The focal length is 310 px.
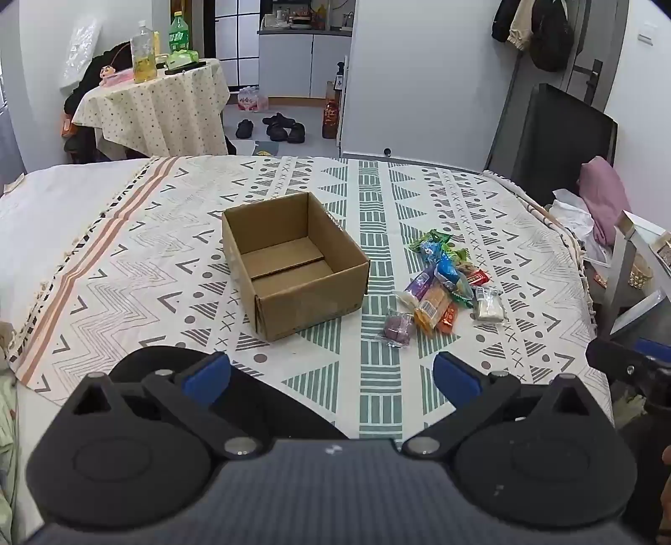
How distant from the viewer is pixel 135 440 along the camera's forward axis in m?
0.052

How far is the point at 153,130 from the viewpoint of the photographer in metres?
0.805

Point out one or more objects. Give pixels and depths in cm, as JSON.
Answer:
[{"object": "patterned cloth", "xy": [419, 196], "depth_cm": 71.1}, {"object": "round table", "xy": [154, 110], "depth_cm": 77.0}, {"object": "grey floor", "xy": [318, 144], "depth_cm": 191.8}, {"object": "white wall", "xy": [419, 75], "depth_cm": 137.0}]

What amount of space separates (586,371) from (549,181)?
602mm

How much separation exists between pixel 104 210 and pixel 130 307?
1.249ft

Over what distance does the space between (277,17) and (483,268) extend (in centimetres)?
294.7

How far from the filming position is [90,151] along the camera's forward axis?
1054 millimetres

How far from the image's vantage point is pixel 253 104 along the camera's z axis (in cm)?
232.1

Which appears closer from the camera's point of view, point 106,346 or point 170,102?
point 106,346

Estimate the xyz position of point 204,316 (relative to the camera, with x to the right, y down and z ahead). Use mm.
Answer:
(-190, 56, 433)

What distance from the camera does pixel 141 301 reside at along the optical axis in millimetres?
438

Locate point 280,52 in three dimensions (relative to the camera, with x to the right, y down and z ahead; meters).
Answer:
(-0.453, -1.974, 2.171)

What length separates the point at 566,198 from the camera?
69.3cm

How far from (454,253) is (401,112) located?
1359mm

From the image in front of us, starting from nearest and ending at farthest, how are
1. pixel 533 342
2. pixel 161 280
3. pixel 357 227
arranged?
pixel 533 342 < pixel 161 280 < pixel 357 227

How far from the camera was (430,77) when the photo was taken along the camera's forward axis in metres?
1.368

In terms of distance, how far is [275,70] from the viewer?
229.8 centimetres

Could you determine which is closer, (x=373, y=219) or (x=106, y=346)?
(x=106, y=346)
